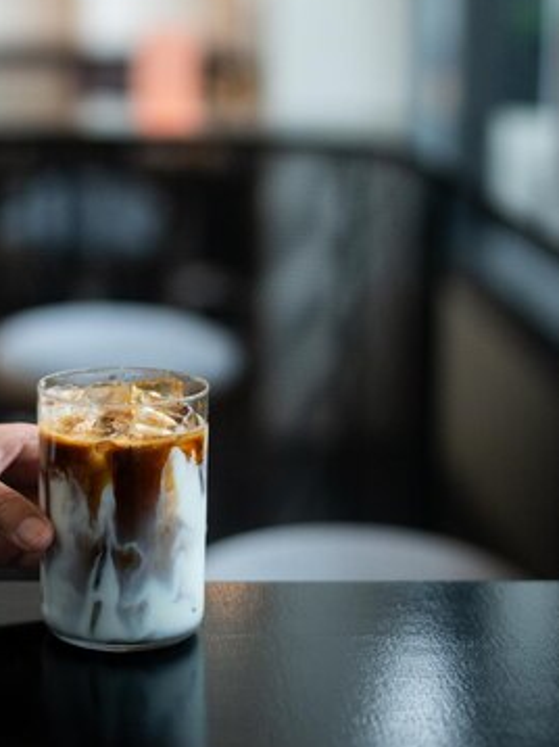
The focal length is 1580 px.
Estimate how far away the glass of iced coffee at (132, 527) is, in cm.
87.9
